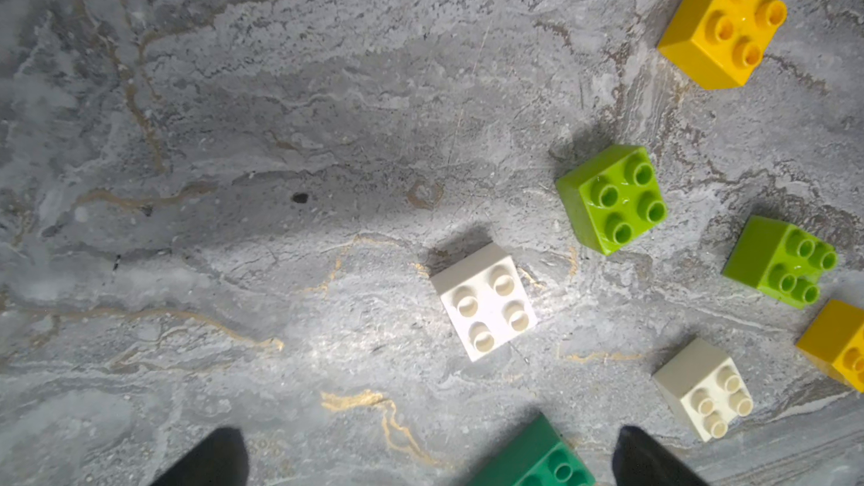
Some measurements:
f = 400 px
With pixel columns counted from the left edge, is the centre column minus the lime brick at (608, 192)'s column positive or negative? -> negative
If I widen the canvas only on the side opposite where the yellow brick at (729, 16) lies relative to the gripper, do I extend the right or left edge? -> left
